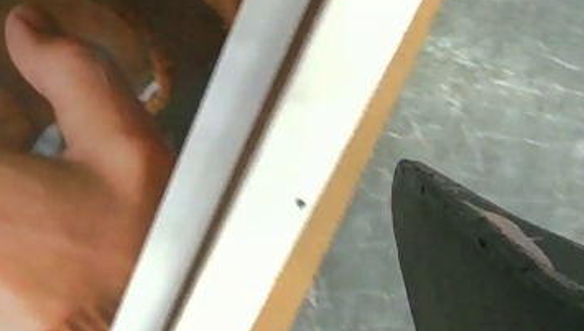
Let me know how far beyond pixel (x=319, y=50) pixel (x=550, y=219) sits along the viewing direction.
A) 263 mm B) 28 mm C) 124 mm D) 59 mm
D
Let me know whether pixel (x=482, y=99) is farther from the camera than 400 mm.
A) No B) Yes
A
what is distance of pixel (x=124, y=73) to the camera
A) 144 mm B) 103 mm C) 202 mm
C
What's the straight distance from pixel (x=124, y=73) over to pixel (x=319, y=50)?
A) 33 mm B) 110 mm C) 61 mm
C
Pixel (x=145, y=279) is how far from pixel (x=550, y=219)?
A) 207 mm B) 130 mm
B
